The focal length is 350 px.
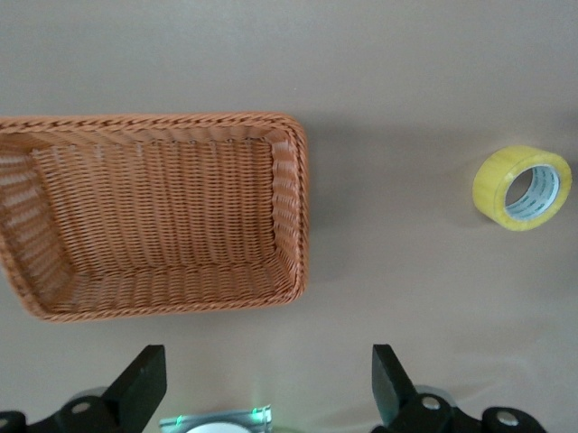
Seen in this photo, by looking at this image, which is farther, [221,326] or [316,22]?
[221,326]

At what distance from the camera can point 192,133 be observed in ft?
1.250

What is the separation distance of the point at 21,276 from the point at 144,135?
0.704ft

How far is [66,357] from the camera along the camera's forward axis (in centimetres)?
50.8

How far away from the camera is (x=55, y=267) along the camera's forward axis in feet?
1.422

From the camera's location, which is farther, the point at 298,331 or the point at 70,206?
the point at 298,331

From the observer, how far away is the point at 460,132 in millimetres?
448

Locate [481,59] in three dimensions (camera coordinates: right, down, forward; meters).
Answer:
(0.227, -0.192, 0.414)

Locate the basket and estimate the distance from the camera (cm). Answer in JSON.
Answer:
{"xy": [291, 207], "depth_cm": 42.3}

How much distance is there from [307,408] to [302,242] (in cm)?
36.6

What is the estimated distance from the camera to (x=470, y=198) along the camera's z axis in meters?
0.490

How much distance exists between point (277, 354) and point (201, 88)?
15.98 inches

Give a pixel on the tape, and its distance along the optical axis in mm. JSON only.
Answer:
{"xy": [492, 185], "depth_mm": 455}

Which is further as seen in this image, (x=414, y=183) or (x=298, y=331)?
(x=298, y=331)

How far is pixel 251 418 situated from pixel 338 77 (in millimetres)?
569

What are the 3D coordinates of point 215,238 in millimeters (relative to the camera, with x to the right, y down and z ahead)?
(-102, 24, 467)

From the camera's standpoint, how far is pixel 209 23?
1.187ft

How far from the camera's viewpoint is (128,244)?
1.484ft

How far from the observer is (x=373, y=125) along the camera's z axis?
1.407 ft
